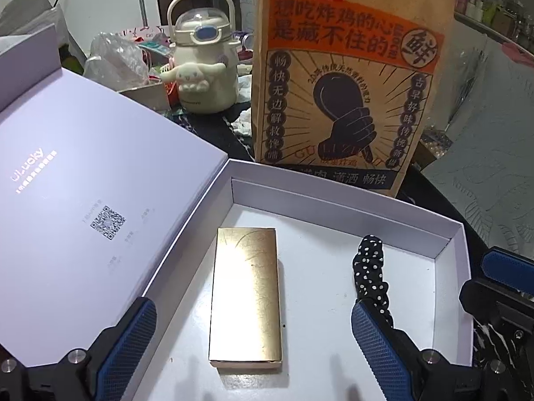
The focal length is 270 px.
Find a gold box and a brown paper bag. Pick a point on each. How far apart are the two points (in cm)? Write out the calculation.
Gold box: at (244, 333), depth ≈ 15.4 cm
Brown paper bag: at (350, 32), depth ≈ 13.9 cm
Offset in the image plane ≈ 21.2 cm
Depth offset = 15.4 - 13.9 = 1.5 cm
Distance = √(offset in the image plane² + depth offset²) = √(21.2² + 1.5²) = 21.3 cm
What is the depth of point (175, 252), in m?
0.181
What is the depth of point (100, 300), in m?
0.139
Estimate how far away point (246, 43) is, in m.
0.556
